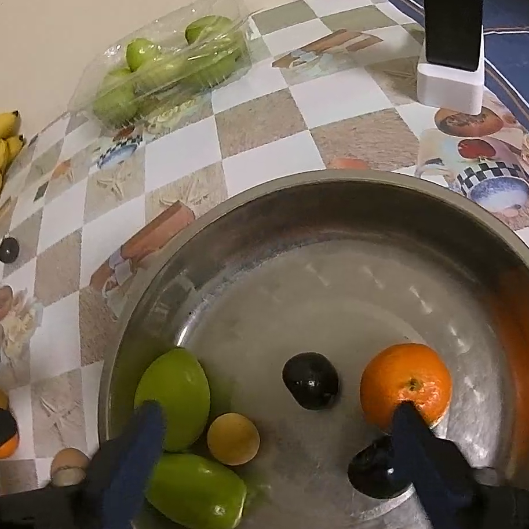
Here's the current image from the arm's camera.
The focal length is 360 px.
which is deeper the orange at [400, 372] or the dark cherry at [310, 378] The dark cherry
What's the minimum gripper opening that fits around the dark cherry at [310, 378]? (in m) 0.023 m
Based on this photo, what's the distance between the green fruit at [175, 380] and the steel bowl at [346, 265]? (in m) 0.107 m
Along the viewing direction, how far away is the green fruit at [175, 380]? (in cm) 16.6 cm
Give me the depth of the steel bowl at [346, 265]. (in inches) 7.4 in
